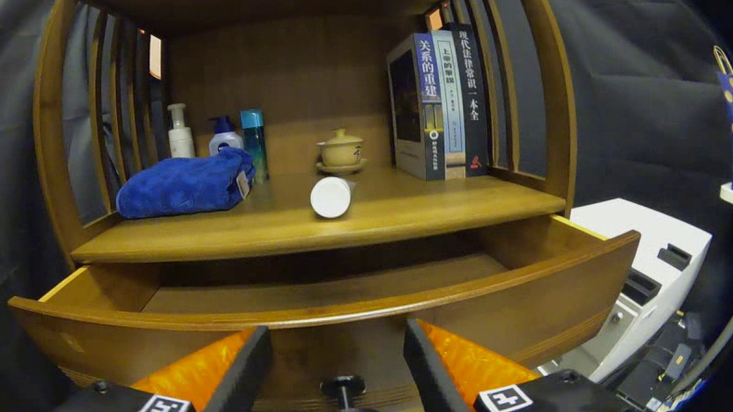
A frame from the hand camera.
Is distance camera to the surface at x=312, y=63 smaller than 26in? yep
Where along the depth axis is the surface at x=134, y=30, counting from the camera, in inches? 11.9
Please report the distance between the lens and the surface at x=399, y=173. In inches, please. 19.3
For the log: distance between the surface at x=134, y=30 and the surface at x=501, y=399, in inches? 24.6
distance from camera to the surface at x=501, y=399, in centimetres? 6.5
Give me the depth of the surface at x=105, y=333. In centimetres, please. 12.1
